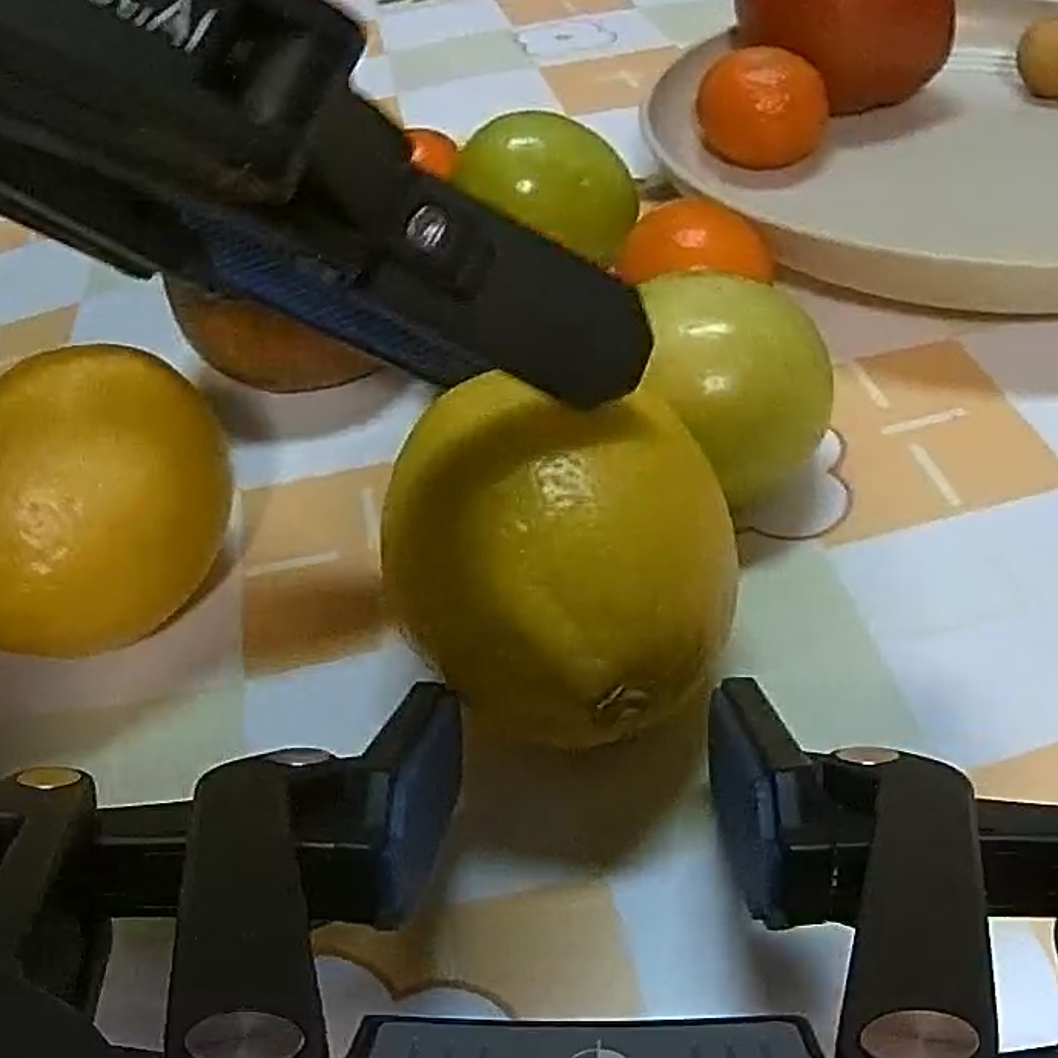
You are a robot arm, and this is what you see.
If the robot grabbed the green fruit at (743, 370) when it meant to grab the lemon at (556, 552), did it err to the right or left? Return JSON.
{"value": "right"}
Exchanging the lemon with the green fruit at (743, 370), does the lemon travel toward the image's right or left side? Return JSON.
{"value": "right"}
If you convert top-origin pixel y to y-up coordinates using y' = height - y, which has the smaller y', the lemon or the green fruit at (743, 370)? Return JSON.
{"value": "the lemon"}
